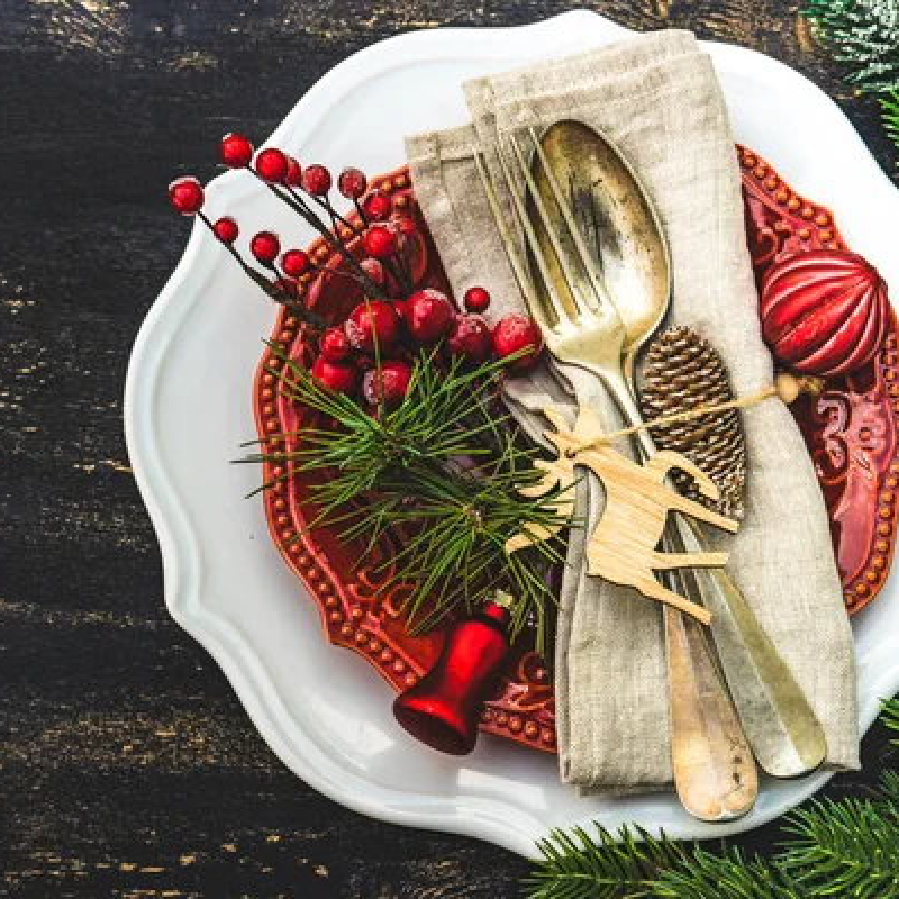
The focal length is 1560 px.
Prompt: Could you tell me how far apart the white plate near (282, 612) and the silver spoon near (646, 309) really are? (in m) Format: JSON
Response: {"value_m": 0.147}

Prompt: Could you tell me how far apart the beige linen napkin near (704, 302) and the red ceramic plate near (830, 432) really are? (in m) Format: JSON
Response: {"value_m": 0.057}

Prompt: Could you tell me how far apart the berry sprig near (380, 279) and the silver fork near (598, 353) really are? (in m) Format: JSON
Response: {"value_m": 0.069}

Prompt: Along whichever side is longest, how long is the silver fork? (in m) Format: JSON
Response: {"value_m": 0.204}

Prompt: Determine the length of the beige linen napkin. (in m) Format: JSON
Response: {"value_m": 0.219}

